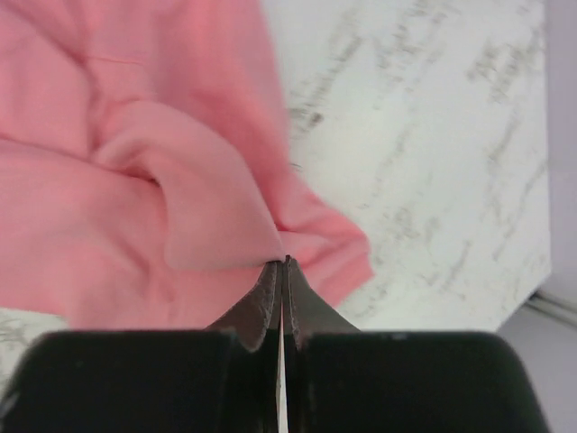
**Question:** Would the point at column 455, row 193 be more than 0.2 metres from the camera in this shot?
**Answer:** yes

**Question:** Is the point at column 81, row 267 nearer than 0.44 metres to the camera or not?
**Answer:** yes

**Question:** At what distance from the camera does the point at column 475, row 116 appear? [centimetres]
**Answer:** 36.6 centimetres, roughly.

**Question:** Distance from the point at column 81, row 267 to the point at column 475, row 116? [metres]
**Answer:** About 0.381 metres apart.

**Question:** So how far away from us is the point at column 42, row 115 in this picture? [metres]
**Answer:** 0.181 metres or so.

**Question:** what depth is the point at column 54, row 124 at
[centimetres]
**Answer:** That's 18.4 centimetres.

